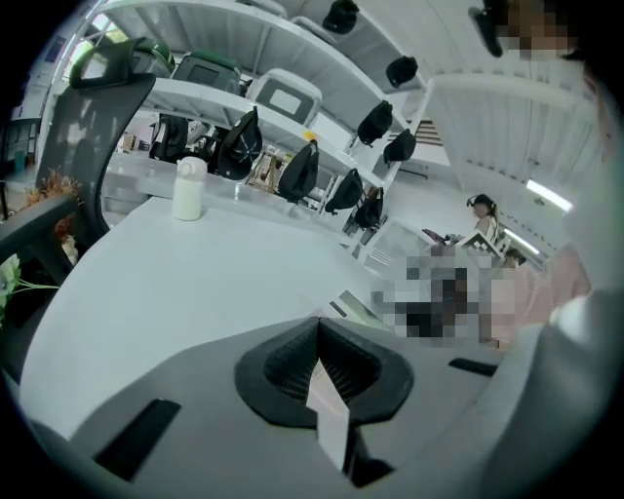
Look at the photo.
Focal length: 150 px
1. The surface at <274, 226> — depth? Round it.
About 48 cm from the camera.
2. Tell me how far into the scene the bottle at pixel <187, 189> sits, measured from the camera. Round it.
Looks like 24 cm.
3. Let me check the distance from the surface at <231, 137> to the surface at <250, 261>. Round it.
About 44 cm, straight-line.
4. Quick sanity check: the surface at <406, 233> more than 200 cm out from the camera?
nope
